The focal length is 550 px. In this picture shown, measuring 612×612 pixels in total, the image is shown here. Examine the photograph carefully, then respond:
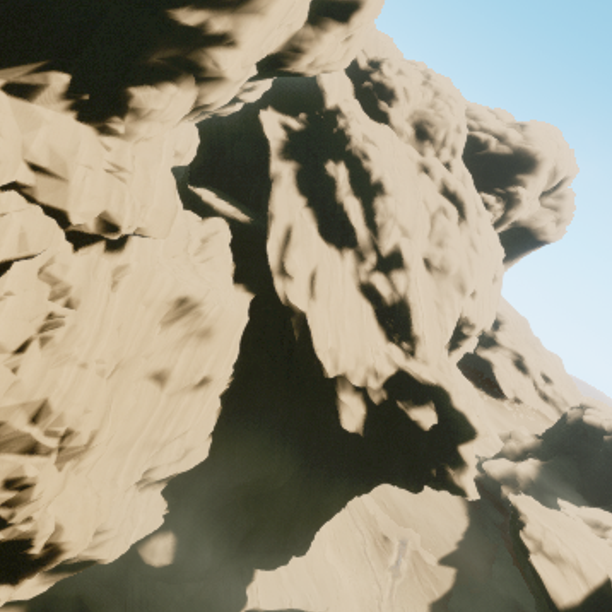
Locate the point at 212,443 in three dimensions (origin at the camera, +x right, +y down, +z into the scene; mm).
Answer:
(-4950, 7487, 34773)

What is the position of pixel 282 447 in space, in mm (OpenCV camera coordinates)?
(-1039, 8300, 36541)

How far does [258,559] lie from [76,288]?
2756cm

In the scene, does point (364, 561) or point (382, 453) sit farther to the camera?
point (364, 561)

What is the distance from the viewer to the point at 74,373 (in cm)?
2050

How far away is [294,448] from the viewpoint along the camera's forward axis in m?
37.2

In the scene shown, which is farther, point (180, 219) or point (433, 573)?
point (433, 573)

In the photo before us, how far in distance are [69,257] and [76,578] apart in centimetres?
2142

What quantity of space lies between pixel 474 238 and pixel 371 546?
34.2 metres

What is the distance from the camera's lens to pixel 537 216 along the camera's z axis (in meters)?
70.8

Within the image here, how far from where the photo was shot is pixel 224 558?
36297 millimetres

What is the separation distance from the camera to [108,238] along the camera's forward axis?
2232 cm

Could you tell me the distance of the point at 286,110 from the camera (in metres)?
44.6

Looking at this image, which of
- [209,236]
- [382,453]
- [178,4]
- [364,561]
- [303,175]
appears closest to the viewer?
[178,4]

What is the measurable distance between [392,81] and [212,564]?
40.5 m

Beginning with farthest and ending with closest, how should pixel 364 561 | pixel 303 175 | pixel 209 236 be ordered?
pixel 364 561 → pixel 303 175 → pixel 209 236

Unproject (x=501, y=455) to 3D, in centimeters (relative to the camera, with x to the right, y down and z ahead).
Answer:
(2899, 2131, 8083)

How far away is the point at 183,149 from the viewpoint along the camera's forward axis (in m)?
37.5

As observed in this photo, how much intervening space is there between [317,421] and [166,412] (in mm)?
12043

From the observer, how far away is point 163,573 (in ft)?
109

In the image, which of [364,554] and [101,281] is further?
[364,554]

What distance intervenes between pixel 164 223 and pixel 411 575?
50240mm

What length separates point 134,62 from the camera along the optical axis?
20.9m
